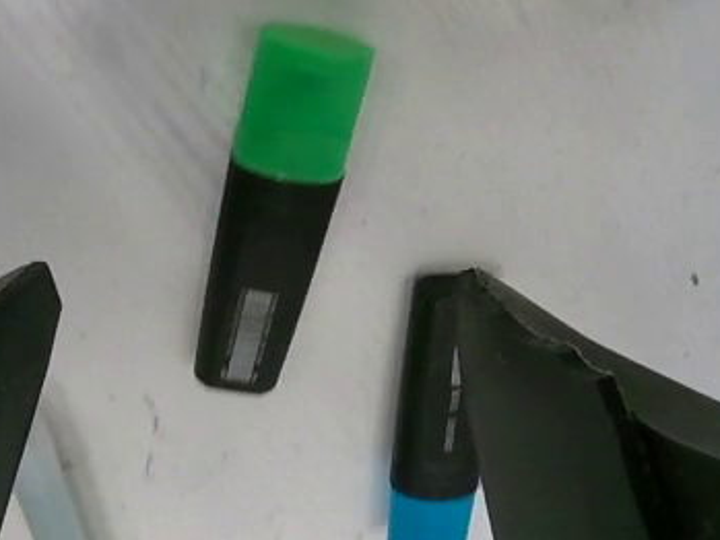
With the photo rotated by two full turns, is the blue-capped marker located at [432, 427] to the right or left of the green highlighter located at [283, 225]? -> right
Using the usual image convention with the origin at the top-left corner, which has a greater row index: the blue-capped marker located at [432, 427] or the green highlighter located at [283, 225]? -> the blue-capped marker
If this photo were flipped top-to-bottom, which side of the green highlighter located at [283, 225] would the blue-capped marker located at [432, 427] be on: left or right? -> right
